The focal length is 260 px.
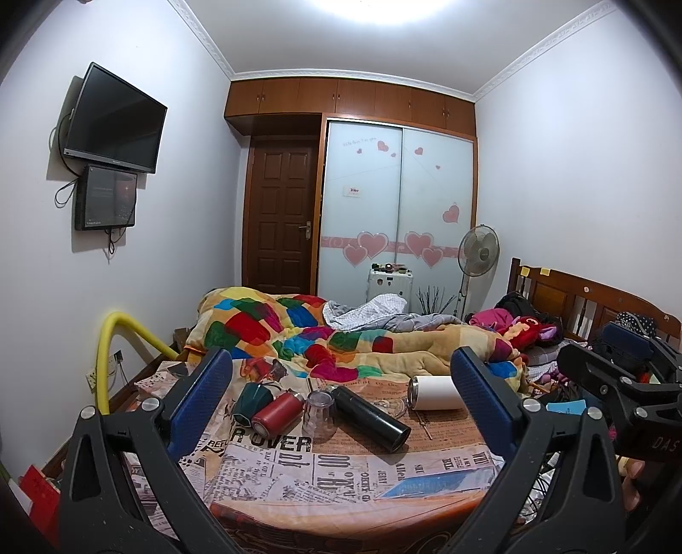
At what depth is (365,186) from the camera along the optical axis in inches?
91.70

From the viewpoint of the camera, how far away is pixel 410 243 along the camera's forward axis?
2.42 meters

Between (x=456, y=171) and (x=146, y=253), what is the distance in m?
2.72

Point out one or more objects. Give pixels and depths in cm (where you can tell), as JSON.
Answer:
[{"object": "black flask", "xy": [369, 418], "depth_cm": 45.9}, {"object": "clear cup", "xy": [319, 411]}]

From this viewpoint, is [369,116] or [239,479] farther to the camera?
[369,116]

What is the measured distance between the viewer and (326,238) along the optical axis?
2411 mm

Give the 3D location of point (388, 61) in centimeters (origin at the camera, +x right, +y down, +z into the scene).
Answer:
(42.9, -195.0, 177.7)

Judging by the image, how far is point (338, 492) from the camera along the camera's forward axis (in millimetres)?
329

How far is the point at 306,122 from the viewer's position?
7.768 feet

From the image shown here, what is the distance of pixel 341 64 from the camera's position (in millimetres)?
1913

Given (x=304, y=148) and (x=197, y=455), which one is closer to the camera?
(x=197, y=455)

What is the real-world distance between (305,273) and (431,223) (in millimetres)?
1528

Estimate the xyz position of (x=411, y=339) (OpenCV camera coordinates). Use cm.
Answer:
(27.4, 25.2, 99.4)

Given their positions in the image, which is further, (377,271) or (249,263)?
(249,263)

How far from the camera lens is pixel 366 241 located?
7.934ft

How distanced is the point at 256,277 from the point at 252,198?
0.95m

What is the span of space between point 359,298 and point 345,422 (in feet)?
6.54

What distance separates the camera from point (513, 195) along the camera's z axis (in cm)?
171.6
